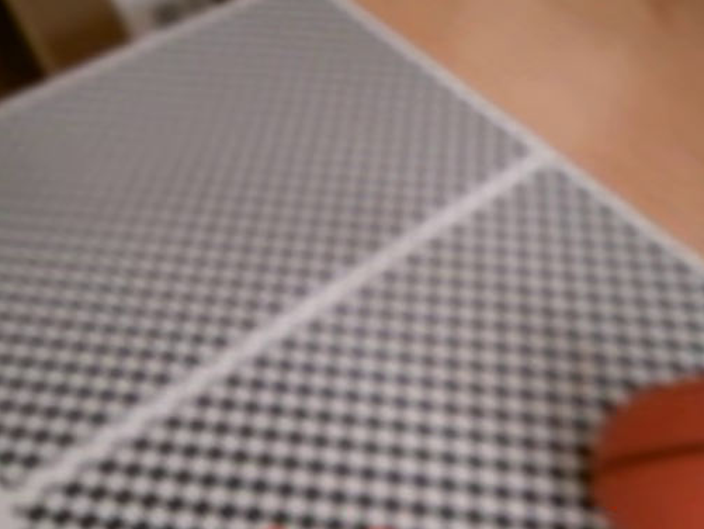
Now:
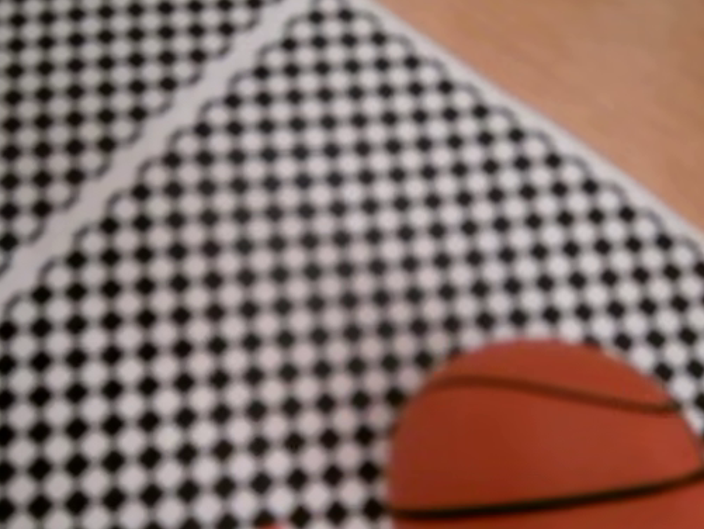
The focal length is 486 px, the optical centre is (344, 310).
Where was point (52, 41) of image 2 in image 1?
[369, 166]
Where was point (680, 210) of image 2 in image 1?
out of view
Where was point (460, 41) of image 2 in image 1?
[639, 204]
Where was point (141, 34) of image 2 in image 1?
[425, 170]
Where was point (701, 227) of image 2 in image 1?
out of view
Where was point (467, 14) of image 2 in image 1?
[645, 189]
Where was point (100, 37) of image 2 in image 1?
[399, 168]
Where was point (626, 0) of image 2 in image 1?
out of view
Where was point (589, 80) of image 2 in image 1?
out of view
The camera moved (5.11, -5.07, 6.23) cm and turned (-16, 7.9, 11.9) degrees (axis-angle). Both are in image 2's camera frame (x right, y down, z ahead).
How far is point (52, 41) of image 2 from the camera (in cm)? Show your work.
Match in image 1: (369, 166)
Lens distortion: small
Corrected for the turn = (369, 166) rotated by (16, -7.9, -11.9) degrees = (250, 4)
Parallax in x = 250 - 52 = 198 px
Pixels from centre = 250 - 344 = -94 px
Depth = (focal length × move right - pixels from centre × move ahead) / parallax = (486 × 5.11 - (-94) × 6.23) / 198 = (2483.46 - (-585.62)) / 198 = 3069.08 / 198 = 15.5 cm
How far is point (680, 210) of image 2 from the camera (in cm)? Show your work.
Match in image 1: out of view, so can't triangulate
Depth ≈ 15.1 cm
